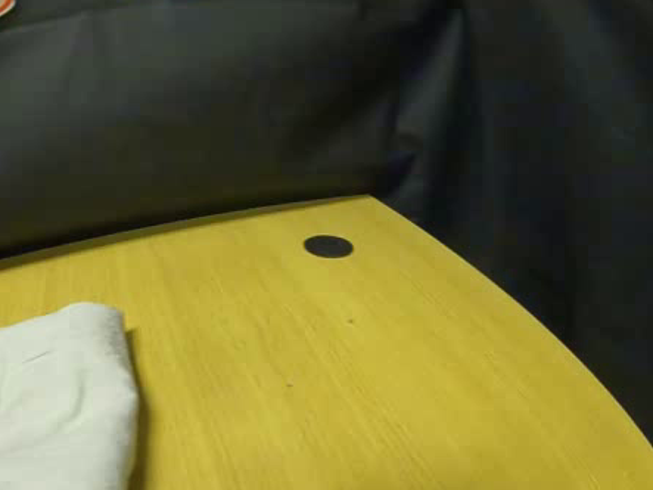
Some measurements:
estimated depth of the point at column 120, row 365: 11.1 in
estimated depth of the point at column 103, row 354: 11.2 in
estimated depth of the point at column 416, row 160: 26.6 in
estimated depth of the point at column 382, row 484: 9.8 in
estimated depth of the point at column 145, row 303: 15.9 in
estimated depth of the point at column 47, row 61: 16.2 in
